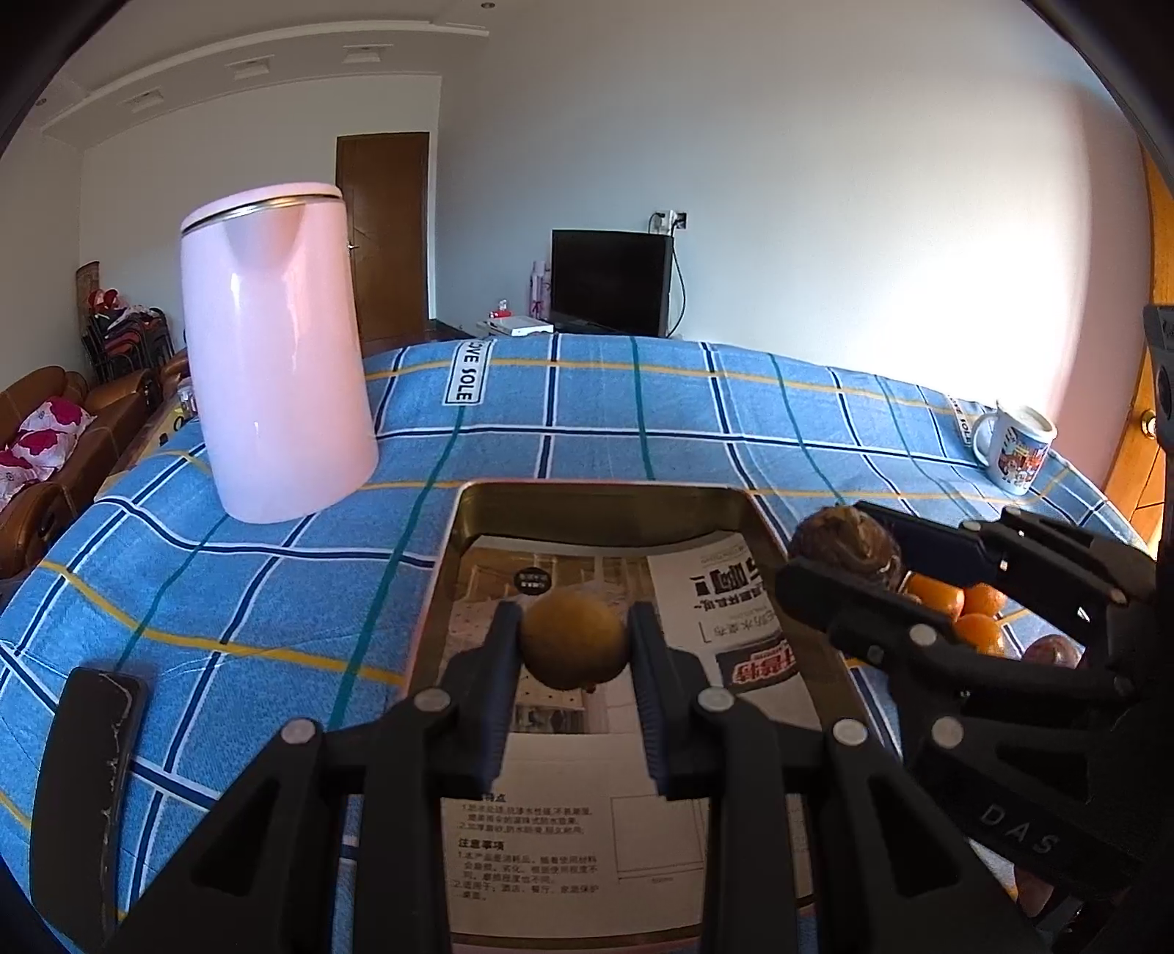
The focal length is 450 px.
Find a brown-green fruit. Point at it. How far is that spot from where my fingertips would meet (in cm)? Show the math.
Where the fingertips would meet: pixel (573, 619), depth ≈ 13.1 cm
Brown-green fruit: pixel (574, 641), depth ≈ 10.1 cm
Forward = object depth − fingertip depth = 10.1 − 13.1 = -3.0 cm
Right of the fingertips ≈ 0.0 cm
Down from the fingertips ≈ -0.2 cm
Distance = √(forward² + right² + down²) = √((-3.0)² + 0.0² + (-0.2)²) = 3.0 cm
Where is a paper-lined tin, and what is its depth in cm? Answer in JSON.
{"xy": [608, 508], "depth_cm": 23.4}
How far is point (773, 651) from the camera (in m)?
0.181
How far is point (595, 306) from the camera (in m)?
1.832
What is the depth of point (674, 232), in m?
1.536
